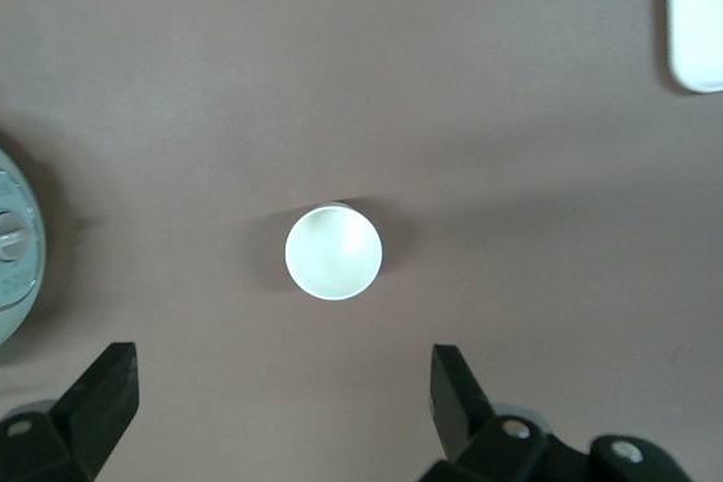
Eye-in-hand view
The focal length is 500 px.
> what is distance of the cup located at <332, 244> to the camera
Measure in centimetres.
47.6 cm.
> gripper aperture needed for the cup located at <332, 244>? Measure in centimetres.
8.8 cm.
